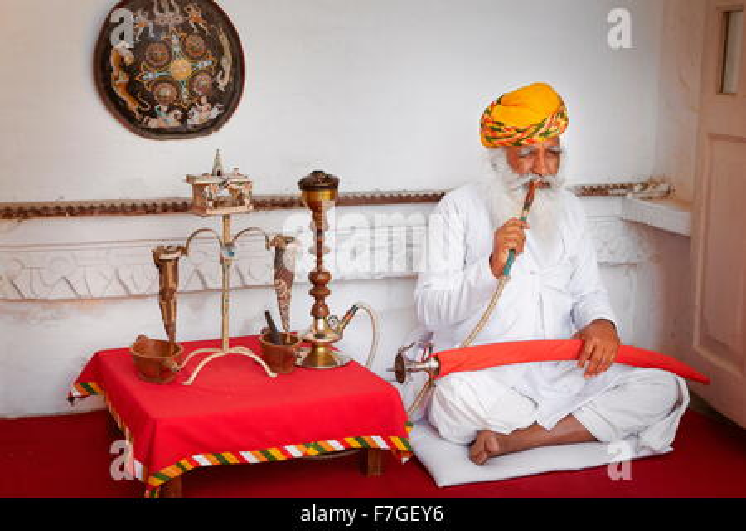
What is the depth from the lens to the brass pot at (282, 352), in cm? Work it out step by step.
Edges: (280, 332), (280, 374)
Real span parallel to the image plane ≈ 14.3 cm
Apparent span = 374 − 332 = 42 px
Focal length ≈ 970 px
Depth = focal length × real span ÷ apparent span = 970 × 14.3 ÷ 42 = 330.3 cm
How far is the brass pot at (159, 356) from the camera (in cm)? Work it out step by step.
Edges: (129, 351), (182, 351)
Real span parallel to the image plane ≈ 17.2 cm
Apparent span = 182 − 129 = 53 px
Depth = focal length × real span ÷ apparent span = 970 × 17.2 ÷ 53 = 314.8 cm
